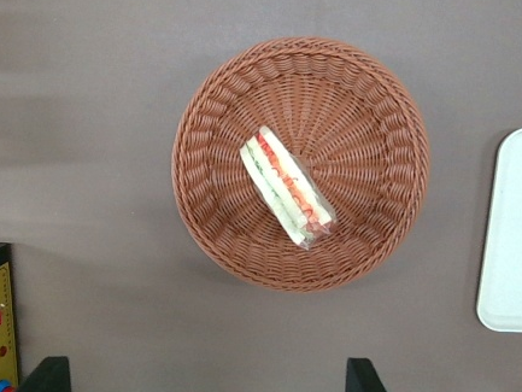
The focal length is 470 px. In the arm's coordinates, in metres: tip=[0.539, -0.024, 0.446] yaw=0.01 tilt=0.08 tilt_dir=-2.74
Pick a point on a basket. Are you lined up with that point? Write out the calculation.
Basket: at (388, 124)
Where the gripper would land: (259, 190)
Error right in the picture: about 0.152 m
Error up in the picture: about 0.077 m
Picture right, in the arm's axes = (cos(yaw), sin(yaw)) = (cos(0.01), sin(0.01)) = (1.000, 0.010)
Picture up, in the arm's axes = (-sin(yaw), cos(yaw)) = (-0.010, 1.000)
Move = error right * picture right + error up * picture up = 0.152 * (1.000, 0.010) + 0.077 * (-0.010, 1.000) = (0.151, 0.079) m
New position = tip + move = (0.539, -0.024) + (0.151, 0.079) = (0.690, 0.055) m
Length of the move = sqrt(0.151^2 + 0.079^2) = 0.170 m
Lined up (within 0.02 m)? 0.170 >= 0.02, so no
